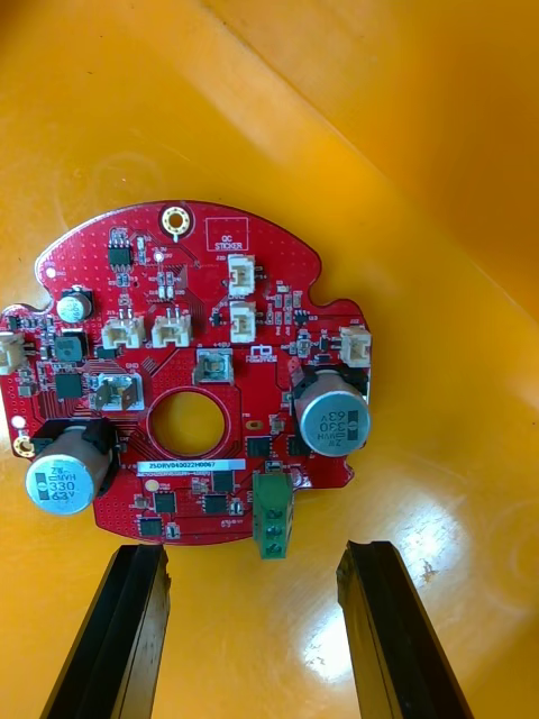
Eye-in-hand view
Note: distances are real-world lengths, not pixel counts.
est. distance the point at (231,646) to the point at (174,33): 0.17 m.
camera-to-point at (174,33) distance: 0.11 m.
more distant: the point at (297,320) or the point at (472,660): The point at (472,660).
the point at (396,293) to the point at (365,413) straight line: 0.04 m.
